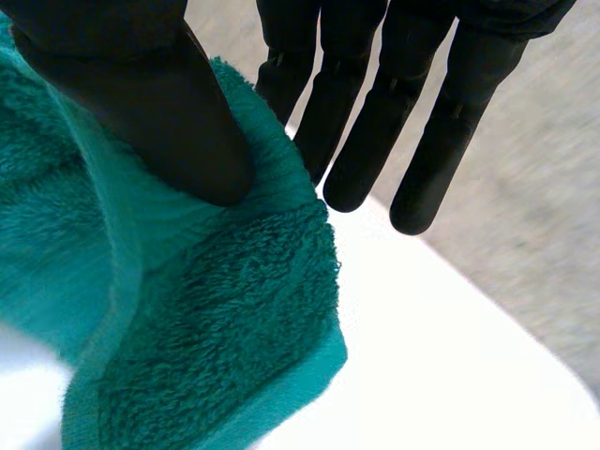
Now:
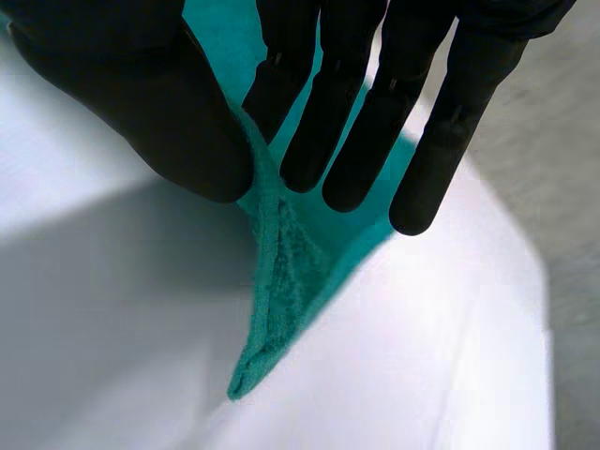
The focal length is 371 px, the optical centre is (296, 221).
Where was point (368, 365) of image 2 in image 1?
out of view
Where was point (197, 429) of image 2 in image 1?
out of view
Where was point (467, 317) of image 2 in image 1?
out of view
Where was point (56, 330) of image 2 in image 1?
out of view
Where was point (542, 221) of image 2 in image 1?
[585, 343]
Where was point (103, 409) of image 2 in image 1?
out of view
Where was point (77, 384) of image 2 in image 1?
out of view
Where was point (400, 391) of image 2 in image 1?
out of view
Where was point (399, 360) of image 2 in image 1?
out of view
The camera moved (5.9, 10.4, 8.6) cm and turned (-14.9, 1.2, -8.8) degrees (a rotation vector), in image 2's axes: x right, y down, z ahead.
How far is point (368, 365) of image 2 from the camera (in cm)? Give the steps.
Match in image 1: out of view, so can't triangulate
Depth: about 24.0 cm
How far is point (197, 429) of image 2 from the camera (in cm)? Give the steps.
Match in image 1: out of view, so can't triangulate
Depth: about 15.8 cm
